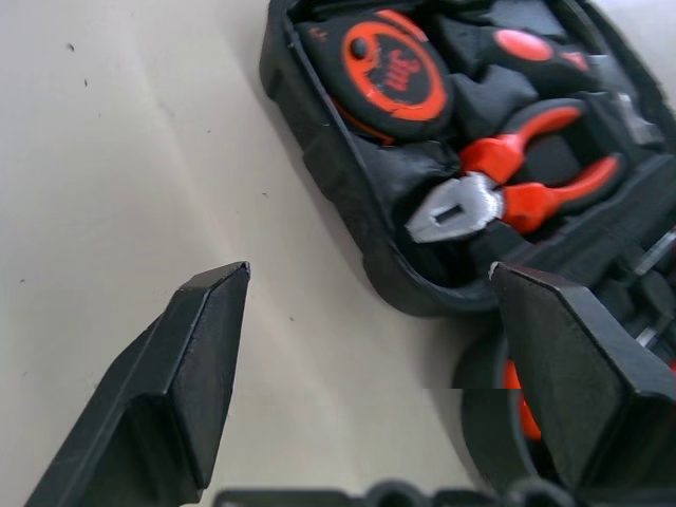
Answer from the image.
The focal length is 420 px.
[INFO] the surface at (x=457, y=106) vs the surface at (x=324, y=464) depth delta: 4.3 cm.
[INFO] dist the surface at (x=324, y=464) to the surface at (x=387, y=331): 4.8 cm.
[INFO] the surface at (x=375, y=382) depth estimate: 14.0 cm.
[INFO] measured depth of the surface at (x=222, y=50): 16.4 cm.
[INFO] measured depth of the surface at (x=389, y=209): 13.9 cm.
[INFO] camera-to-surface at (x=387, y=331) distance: 14.9 cm.
